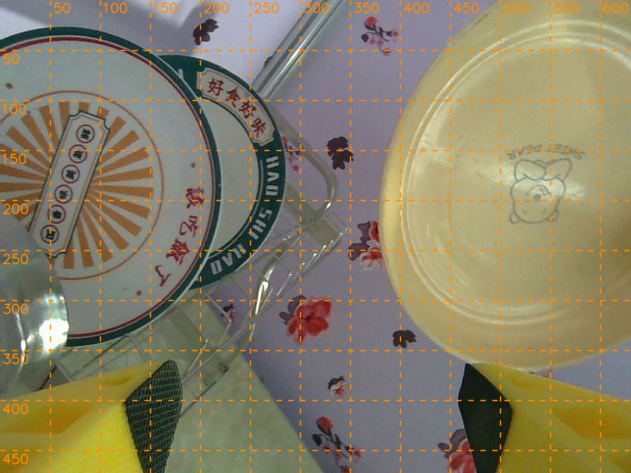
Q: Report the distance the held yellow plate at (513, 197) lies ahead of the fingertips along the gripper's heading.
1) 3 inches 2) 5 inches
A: 2
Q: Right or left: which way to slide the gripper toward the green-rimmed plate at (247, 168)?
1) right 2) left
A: 2
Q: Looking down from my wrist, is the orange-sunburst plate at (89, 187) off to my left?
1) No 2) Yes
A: 2
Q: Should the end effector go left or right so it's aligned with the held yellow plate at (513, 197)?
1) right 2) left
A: 1
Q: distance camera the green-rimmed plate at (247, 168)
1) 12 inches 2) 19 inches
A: 1
